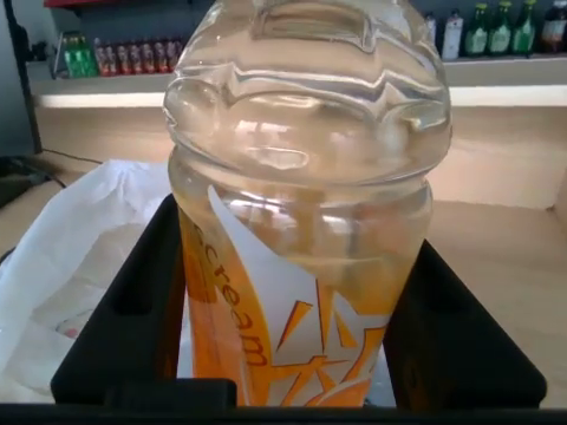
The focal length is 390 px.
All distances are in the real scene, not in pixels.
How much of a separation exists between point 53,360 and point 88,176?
0.191m

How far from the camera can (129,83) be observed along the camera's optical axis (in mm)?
557

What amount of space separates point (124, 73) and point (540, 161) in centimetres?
181.2

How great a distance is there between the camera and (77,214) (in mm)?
416

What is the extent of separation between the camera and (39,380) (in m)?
0.309

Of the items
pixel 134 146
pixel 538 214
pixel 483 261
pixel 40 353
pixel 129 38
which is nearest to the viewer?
pixel 40 353

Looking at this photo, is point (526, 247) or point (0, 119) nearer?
point (526, 247)

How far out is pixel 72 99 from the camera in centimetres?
53.6

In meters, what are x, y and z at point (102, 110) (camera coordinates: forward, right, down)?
(0.645, -0.315, -0.177)

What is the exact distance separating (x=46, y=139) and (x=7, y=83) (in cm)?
22.6

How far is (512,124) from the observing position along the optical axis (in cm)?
48.0

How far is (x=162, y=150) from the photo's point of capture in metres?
0.650

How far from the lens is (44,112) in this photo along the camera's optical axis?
2.234 ft

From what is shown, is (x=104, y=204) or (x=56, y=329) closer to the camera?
(x=56, y=329)

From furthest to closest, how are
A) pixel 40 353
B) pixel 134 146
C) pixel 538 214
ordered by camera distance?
pixel 134 146 > pixel 538 214 > pixel 40 353

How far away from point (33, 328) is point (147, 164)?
0.209 m

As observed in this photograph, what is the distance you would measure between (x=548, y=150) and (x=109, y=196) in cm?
51.9

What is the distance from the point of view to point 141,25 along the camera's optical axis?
189.8 centimetres

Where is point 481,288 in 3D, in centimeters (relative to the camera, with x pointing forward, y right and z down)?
(40.3, 19.3, 7.5)

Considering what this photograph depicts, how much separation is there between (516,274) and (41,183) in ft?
2.488

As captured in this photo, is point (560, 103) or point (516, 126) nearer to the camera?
point (560, 103)

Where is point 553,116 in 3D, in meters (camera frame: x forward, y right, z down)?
(0.463, 0.298, -0.107)

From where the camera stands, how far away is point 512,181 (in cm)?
51.5
